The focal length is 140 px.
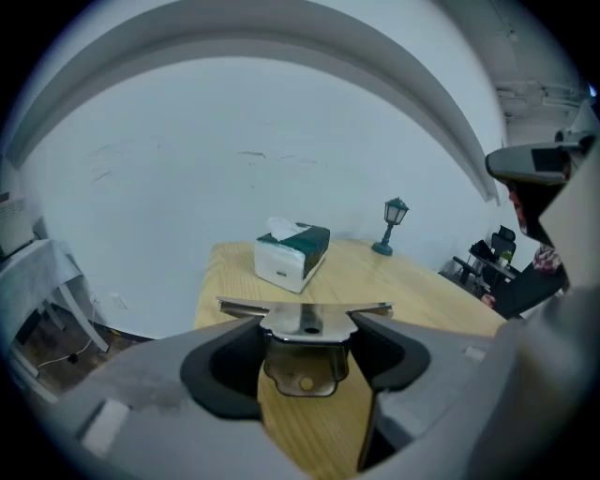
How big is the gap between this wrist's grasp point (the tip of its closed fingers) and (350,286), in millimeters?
177

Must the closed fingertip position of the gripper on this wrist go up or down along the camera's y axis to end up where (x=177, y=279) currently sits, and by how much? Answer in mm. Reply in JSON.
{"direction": "down", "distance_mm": 104}

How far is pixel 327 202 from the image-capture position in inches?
19.77

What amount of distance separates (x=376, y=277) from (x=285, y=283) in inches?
8.39

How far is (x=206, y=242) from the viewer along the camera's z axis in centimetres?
44.4

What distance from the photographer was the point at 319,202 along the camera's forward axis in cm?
49.4

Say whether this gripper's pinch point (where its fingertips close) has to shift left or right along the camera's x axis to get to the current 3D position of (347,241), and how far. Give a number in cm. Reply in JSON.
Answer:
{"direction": "right", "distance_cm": 16.1}

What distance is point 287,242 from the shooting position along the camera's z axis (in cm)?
22.1

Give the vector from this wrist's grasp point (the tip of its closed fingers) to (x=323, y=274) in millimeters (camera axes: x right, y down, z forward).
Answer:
(37, 16, 186)

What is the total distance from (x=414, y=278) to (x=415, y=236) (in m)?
0.56

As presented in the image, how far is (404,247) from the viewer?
0.71m

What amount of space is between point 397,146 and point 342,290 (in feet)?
2.09

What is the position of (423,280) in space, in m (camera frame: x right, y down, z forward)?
(0.314, 0.102, 0.297)

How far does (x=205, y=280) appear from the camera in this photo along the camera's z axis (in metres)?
0.22

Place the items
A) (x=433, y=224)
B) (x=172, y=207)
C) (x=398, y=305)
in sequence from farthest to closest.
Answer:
(x=433, y=224) → (x=172, y=207) → (x=398, y=305)

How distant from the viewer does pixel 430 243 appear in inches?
30.54

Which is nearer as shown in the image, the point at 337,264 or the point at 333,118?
the point at 337,264

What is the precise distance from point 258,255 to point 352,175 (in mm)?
452

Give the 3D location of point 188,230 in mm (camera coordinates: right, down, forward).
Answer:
(-391, -41, 410)

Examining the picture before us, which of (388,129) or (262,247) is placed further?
(388,129)

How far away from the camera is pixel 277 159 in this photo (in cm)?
40.3

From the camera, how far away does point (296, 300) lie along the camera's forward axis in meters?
0.22

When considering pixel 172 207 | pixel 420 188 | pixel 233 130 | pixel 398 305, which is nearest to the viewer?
pixel 398 305

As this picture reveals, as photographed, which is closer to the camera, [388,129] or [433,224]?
[388,129]

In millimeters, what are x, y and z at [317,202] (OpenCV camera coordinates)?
(52, -142, 490)

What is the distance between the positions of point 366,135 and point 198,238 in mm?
715

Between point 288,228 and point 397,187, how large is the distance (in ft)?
1.95
